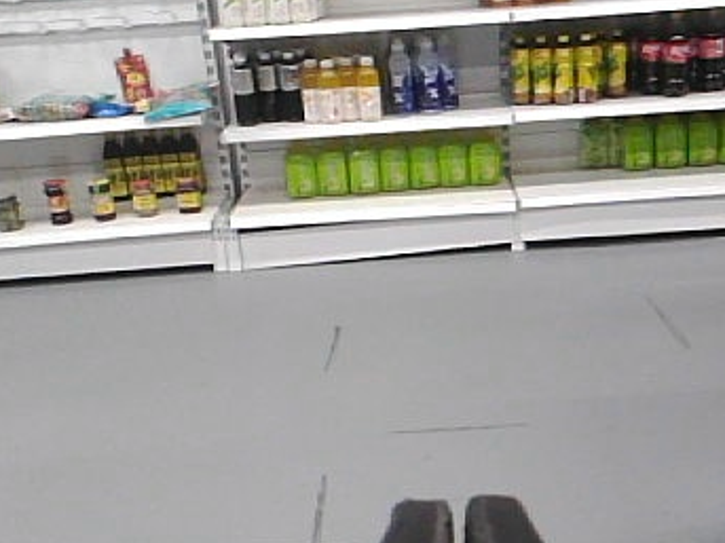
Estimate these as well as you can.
Q: distance camera pixel <533, 508>
Round it.
A: 1.8 metres
Q: distance camera pixel <225, 87>
Round it.
A: 3.4 metres
Q: distance camera pixel <700, 400>
Round it.
A: 2.2 metres
Q: distance camera pixel <635, 533>
Round it.
A: 1.7 metres
Q: distance camera pixel <563, 417>
Round it.
A: 2.2 metres
